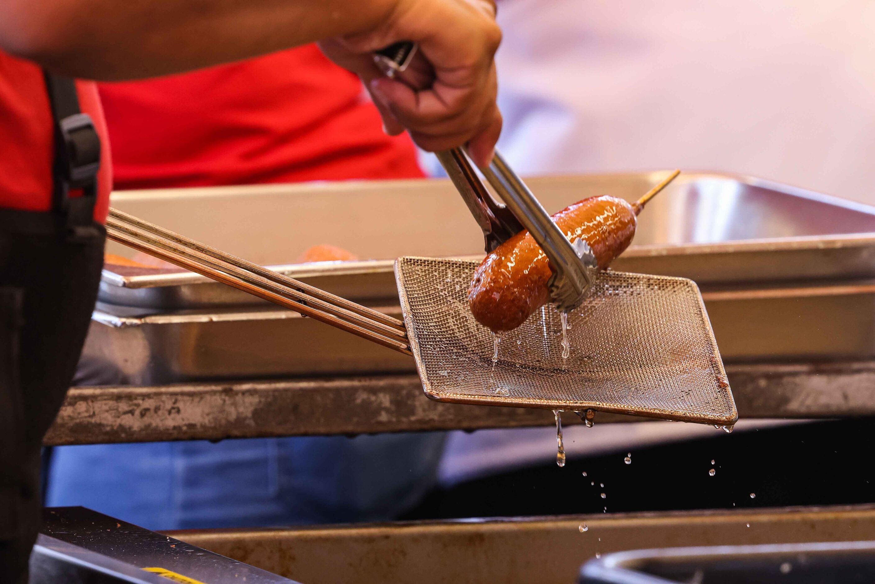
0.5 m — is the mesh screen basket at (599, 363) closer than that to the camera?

No

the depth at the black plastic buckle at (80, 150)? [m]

0.805 m

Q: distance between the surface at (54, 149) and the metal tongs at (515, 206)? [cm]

31.9 cm

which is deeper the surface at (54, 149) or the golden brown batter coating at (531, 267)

The golden brown batter coating at (531, 267)

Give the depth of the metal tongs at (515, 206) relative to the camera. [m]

0.921 m

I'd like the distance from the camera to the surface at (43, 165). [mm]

809 mm

